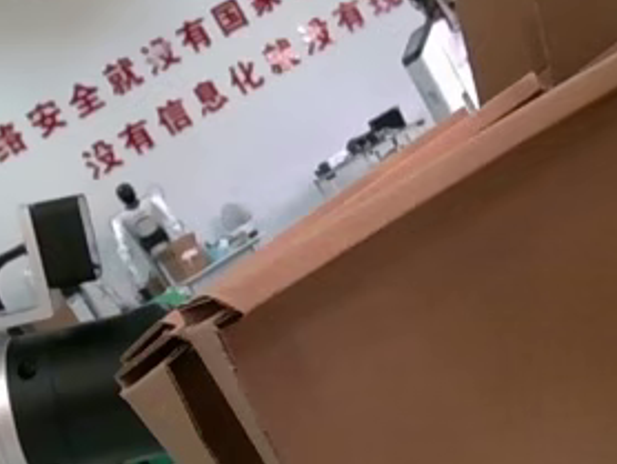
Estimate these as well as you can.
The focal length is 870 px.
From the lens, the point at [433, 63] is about 4.28 meters away.
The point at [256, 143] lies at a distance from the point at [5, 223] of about 2.03 meters.
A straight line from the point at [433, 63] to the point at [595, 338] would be 4.18 meters long.
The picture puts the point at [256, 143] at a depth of 6.84 meters.
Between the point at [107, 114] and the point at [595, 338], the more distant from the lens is the point at [107, 114].
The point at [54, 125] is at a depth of 6.85 meters.
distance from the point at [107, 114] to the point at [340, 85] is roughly 1.79 meters
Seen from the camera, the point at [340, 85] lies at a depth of 6.84 meters.
